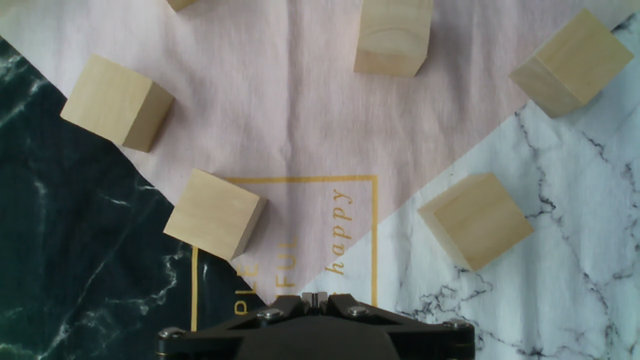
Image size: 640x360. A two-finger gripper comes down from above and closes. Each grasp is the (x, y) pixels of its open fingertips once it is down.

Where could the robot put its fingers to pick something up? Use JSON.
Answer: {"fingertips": [[103, 143], [140, 69]]}

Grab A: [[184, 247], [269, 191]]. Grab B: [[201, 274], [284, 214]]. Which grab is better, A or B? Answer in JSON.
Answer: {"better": "A", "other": "slips"}

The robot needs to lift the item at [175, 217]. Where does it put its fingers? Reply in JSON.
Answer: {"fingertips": [[177, 194], [262, 232]]}

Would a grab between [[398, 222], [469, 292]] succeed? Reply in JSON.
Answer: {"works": false, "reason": "slips"}

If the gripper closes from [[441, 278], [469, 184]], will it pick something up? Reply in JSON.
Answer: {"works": false, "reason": "finger_hits_object"}

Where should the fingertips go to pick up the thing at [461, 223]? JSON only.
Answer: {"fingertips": [[438, 182], [502, 259]]}

